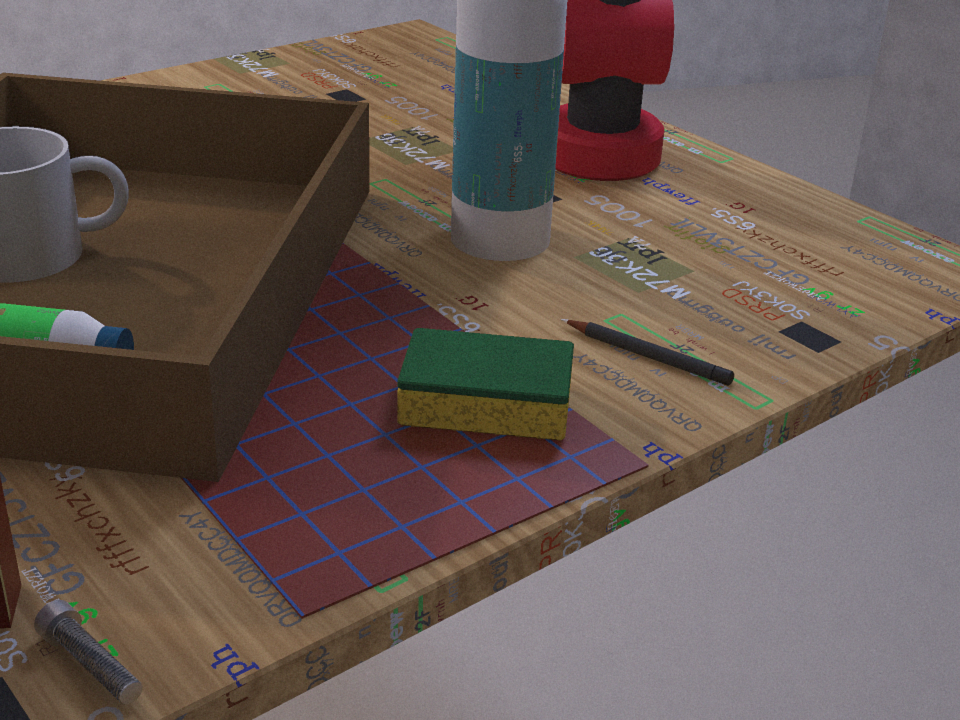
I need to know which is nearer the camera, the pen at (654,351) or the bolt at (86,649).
the bolt

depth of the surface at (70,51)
3.120 meters

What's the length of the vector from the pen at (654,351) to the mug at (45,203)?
0.421 meters

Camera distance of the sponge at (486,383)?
0.740 meters

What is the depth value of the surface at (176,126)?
1.028 meters

